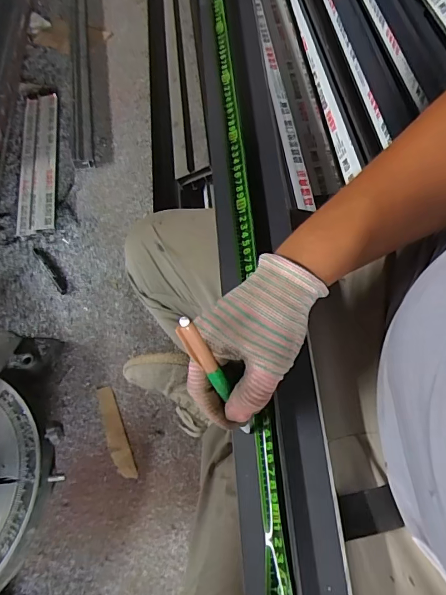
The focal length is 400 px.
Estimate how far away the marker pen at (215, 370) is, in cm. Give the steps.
Edges: (179, 320), (250, 433)
True size across the line of sight ≈ 10.4 cm
Apparent size = √((250 - 179)² + (433 - 320)²) = 133 px
Distance = focal length · true size / apparent size = 400 · 10.4 / 133 = 31.3 cm
